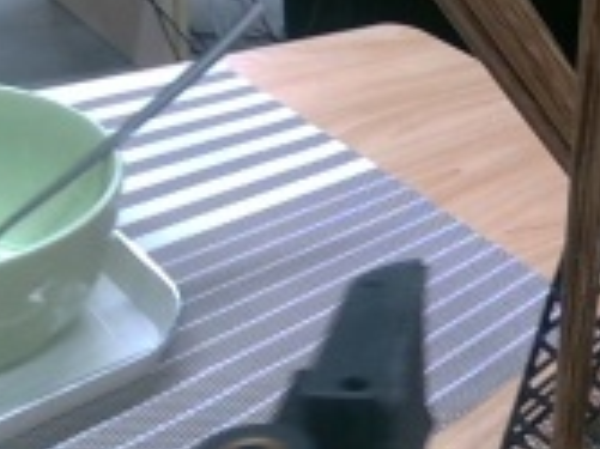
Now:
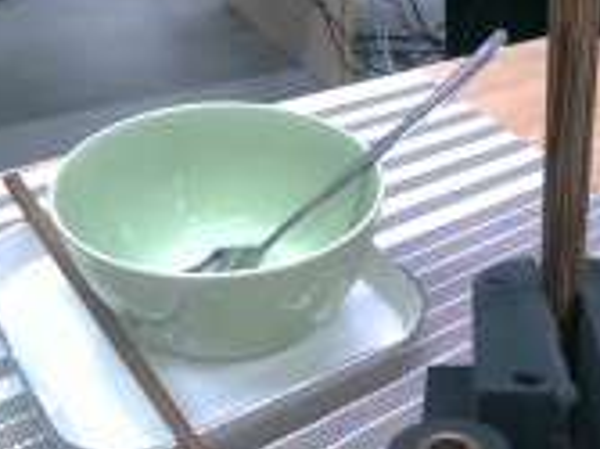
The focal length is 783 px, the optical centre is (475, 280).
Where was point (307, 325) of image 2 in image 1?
[31, 341]
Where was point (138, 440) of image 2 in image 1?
out of view
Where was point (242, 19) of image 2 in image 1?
[66, 13]
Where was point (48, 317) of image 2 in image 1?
out of view
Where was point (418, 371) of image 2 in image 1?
[173, 390]
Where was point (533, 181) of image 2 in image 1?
[331, 177]
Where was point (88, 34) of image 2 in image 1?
out of view
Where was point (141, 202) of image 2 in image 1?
out of view
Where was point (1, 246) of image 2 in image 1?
out of view
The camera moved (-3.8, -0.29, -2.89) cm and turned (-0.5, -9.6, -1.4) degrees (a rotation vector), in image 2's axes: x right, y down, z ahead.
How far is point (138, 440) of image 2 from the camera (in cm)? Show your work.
Match in image 1: out of view, so can't triangulate
Depth ≈ 28.2 cm
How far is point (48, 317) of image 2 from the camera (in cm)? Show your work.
Match in image 1: out of view, so can't triangulate
Depth ≈ 32.0 cm
